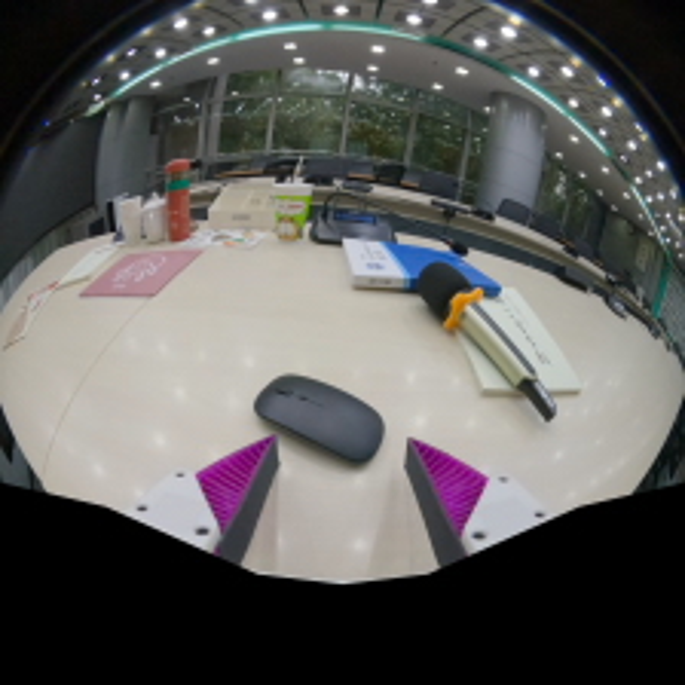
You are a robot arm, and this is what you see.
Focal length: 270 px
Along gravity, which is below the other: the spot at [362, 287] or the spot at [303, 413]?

spot at [362, 287]

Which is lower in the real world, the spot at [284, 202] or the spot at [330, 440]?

spot at [330, 440]

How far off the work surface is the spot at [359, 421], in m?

0.022

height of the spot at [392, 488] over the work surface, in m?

0.000

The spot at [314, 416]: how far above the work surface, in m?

0.022

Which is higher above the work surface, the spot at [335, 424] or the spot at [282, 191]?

spot at [282, 191]

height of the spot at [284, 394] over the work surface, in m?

0.021

